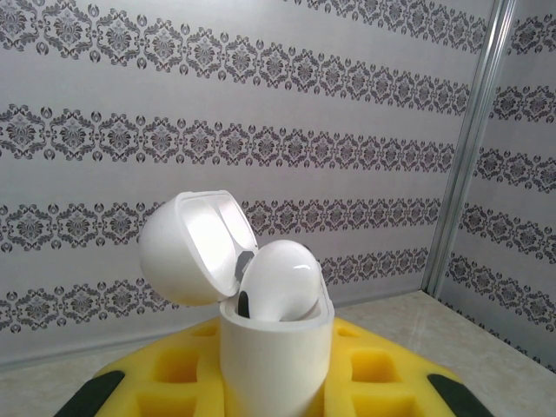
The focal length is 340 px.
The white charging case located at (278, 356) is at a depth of 5.5 cm.
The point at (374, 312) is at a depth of 75.4 cm.
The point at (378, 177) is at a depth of 74.3 cm.
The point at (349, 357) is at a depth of 6.7 cm.
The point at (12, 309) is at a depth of 50.6 cm.
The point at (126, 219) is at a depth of 54.0 cm.
